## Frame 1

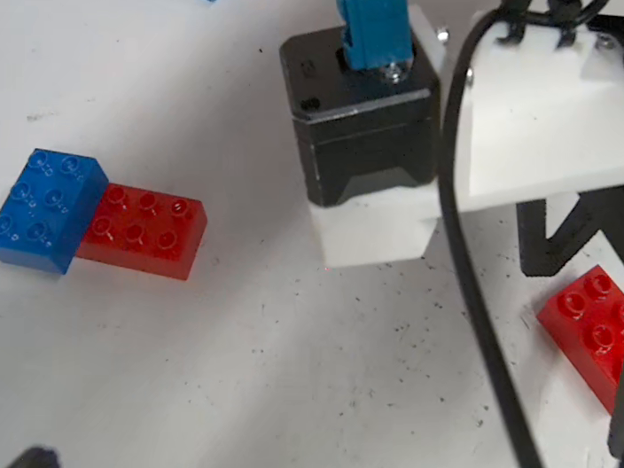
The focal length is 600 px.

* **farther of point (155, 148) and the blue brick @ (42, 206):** point (155, 148)
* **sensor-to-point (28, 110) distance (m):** 0.345
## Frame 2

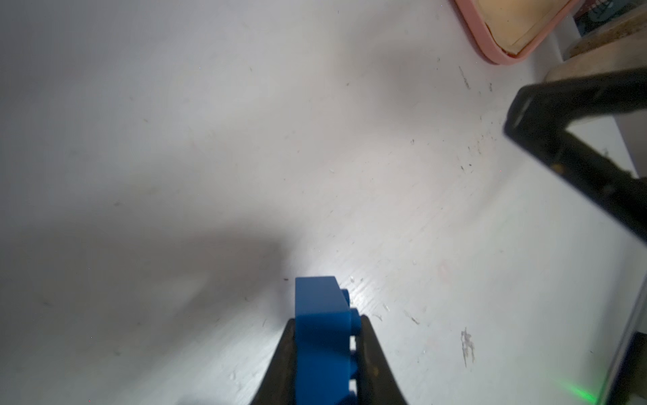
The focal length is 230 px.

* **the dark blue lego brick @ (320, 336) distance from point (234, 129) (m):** 0.101
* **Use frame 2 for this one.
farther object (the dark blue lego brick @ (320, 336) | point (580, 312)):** point (580, 312)
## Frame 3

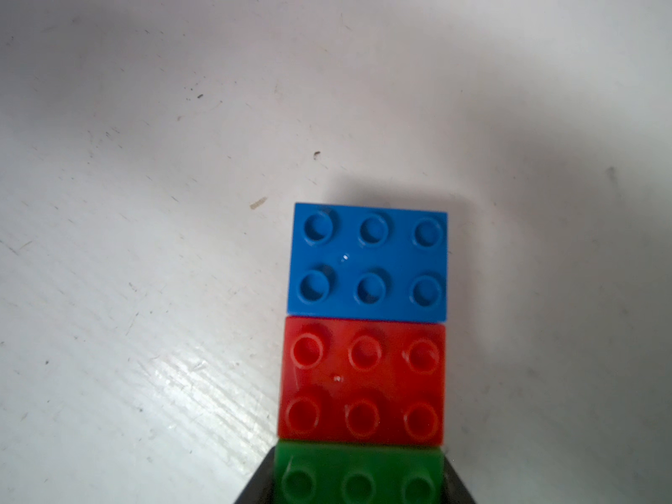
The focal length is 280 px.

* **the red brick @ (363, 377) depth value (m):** 0.076
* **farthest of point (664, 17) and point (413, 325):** point (664, 17)
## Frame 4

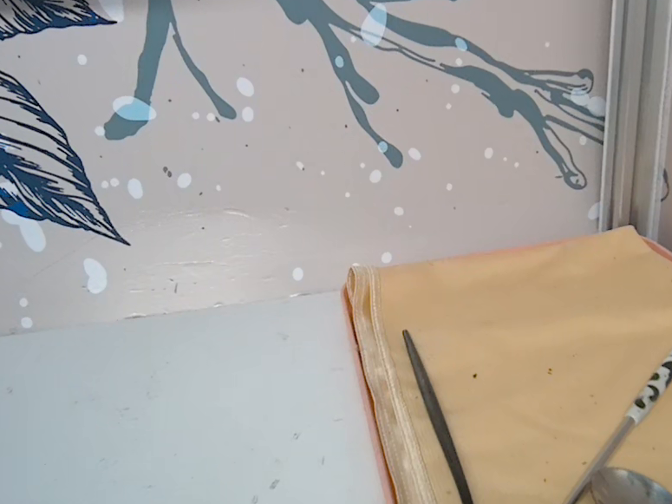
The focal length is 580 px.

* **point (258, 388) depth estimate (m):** 0.361
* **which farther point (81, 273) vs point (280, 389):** point (81, 273)
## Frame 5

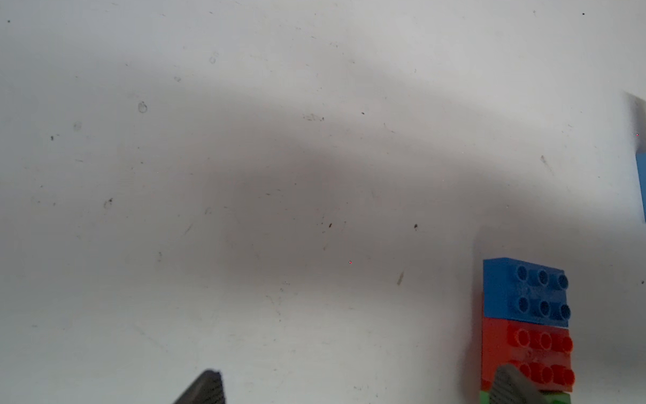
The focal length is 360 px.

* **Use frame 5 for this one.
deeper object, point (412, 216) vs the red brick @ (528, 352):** point (412, 216)
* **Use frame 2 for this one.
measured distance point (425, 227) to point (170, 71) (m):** 0.177
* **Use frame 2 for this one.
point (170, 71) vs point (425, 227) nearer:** point (170, 71)
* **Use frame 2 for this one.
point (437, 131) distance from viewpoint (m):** 0.175
